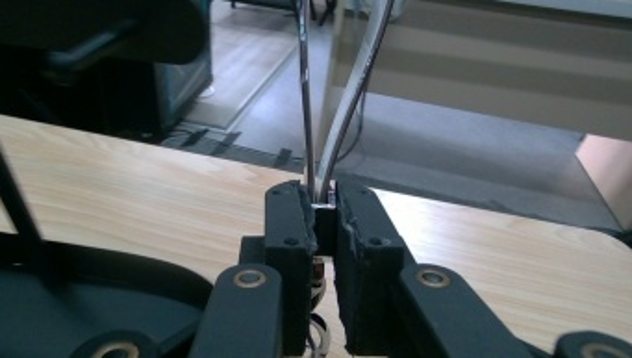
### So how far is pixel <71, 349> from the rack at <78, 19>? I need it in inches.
Approx. 7.5 inches.

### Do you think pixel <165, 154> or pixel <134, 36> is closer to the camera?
Pixel <134, 36>.

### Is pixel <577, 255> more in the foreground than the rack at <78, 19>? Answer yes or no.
No.

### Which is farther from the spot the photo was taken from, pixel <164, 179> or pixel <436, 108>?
Pixel <436, 108>.

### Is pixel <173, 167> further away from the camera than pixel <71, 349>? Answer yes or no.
Yes.

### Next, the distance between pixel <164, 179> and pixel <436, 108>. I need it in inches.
Approx. 80.1 inches.

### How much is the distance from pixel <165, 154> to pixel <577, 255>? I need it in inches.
Approx. 15.2 inches.

